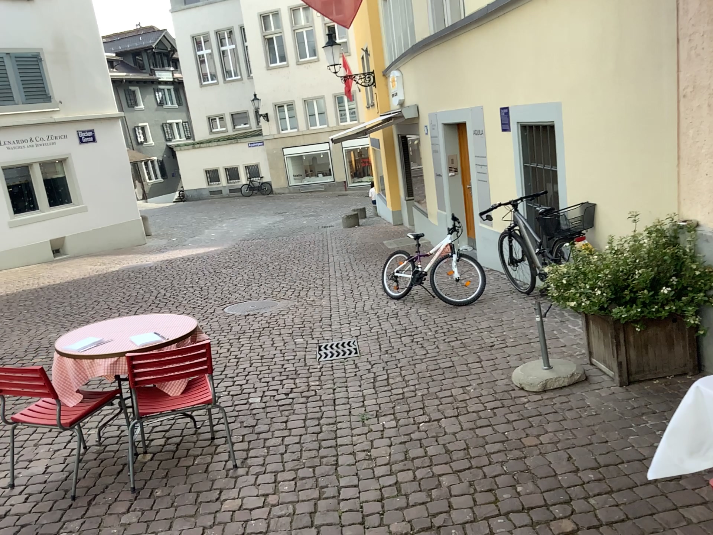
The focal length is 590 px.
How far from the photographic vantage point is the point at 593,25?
4.55 metres

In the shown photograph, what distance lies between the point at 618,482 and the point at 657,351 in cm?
128

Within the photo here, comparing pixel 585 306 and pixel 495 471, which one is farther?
pixel 585 306

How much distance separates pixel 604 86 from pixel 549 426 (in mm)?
2697

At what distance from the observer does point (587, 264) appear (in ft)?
13.1

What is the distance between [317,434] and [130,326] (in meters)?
1.34

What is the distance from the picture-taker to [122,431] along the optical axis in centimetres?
402

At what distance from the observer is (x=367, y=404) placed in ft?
13.2

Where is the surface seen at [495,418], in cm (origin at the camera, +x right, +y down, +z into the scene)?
(85, 88, 348)

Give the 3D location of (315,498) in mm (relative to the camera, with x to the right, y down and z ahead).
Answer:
(-174, 1131, 2908)

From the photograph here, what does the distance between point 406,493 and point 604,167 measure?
10.3 ft

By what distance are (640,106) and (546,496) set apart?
9.15 feet

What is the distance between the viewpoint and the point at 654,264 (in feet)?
11.9

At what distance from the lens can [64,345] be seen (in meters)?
3.41

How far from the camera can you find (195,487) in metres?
3.12

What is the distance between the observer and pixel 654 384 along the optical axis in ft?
11.7

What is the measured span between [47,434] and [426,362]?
2.74 m

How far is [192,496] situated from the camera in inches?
119

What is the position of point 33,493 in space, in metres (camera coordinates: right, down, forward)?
(-1.70, 1.21, 3.18)
